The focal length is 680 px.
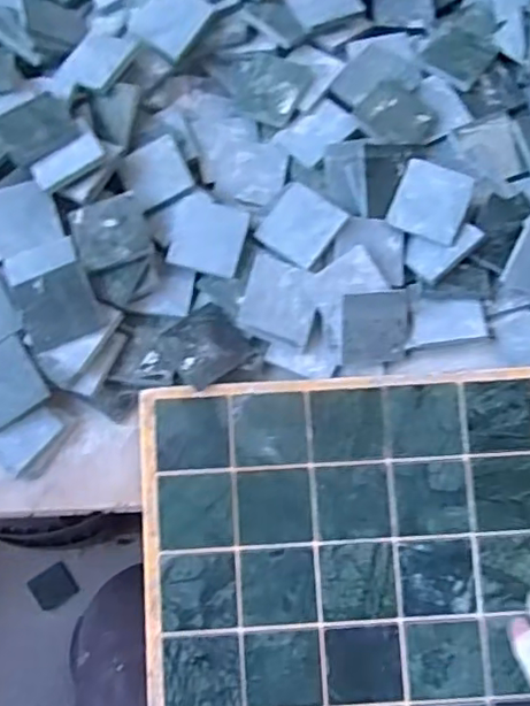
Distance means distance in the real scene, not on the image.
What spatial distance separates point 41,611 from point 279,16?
795 millimetres

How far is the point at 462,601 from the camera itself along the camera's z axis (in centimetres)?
41.9

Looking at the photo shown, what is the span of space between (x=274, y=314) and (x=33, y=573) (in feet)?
2.216

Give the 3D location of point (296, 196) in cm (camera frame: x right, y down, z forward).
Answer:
(2.3, -11.0, 50.7)

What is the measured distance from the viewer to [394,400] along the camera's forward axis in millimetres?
460

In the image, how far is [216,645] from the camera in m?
0.426

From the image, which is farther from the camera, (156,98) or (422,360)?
(156,98)

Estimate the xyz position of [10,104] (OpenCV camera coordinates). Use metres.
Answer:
(-0.186, -0.179, 0.541)

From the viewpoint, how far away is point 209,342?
48.5 cm

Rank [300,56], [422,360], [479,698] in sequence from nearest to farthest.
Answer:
[479,698], [422,360], [300,56]

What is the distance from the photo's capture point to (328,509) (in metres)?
0.442

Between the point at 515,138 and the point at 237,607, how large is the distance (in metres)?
0.396

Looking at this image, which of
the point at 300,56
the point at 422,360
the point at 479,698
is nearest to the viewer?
the point at 479,698

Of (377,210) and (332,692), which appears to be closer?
(332,692)

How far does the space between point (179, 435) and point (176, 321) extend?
0.084m

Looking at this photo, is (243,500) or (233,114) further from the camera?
(233,114)

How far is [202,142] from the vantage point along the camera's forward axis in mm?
549

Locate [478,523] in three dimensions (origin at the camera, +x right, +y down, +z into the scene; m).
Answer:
(0.142, 0.114, 0.432)

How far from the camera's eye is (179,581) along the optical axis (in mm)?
440

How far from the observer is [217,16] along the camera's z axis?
0.569 metres

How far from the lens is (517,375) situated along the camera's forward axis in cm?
45.7

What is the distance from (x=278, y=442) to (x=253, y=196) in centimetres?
19.4

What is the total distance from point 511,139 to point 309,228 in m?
0.169
